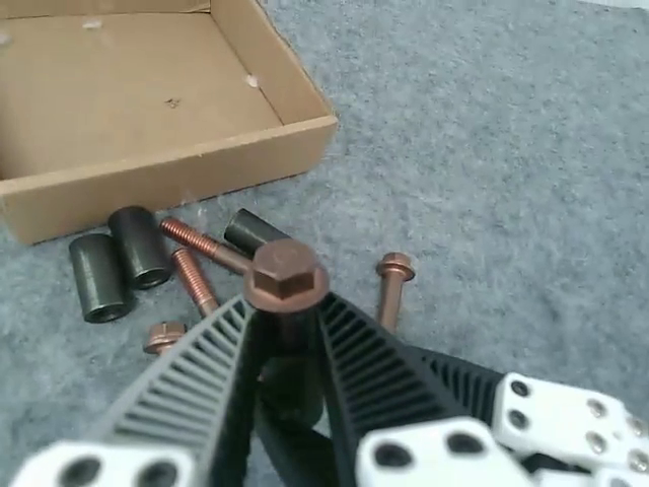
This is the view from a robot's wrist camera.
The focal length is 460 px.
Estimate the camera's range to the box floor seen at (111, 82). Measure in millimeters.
253 millimeters

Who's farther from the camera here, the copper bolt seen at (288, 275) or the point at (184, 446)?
the copper bolt seen at (288, 275)

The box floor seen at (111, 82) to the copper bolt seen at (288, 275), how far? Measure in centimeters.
20.7 centimeters

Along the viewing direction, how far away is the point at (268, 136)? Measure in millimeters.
213 millimeters

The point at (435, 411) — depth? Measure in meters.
0.083 meters

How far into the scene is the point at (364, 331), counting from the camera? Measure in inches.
4.1 inches

